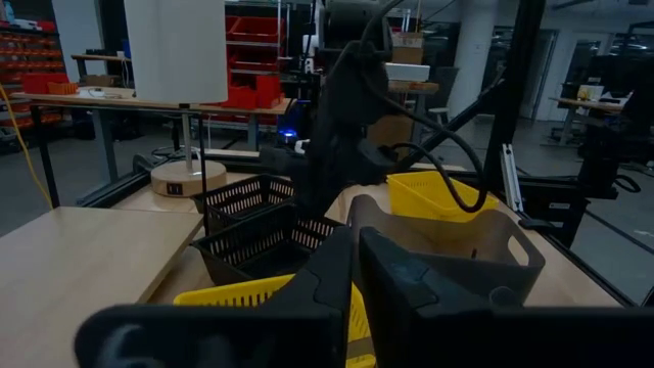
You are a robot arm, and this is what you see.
the yellow basket at (x=246, y=294) up/down from approach axis (gripper frame) ... Down by 14 centimeters
sensor-to-yellow basket at (x=246, y=294) distance ... 30 centimeters
left or right from the gripper to the yellow basket at (x=246, y=294) ... Left
